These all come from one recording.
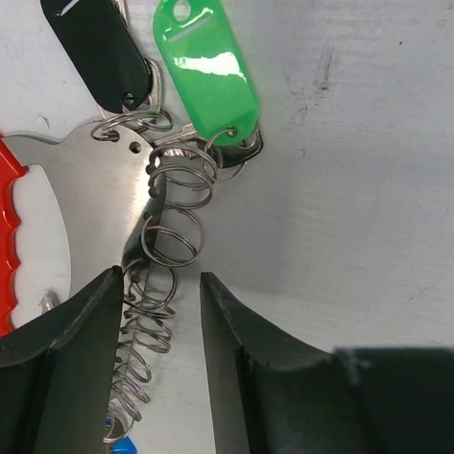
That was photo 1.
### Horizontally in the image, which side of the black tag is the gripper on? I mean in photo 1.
right

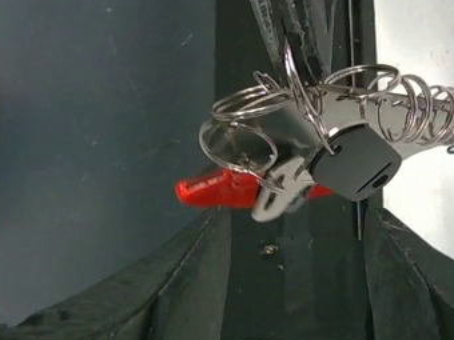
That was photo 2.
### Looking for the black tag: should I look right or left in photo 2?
right

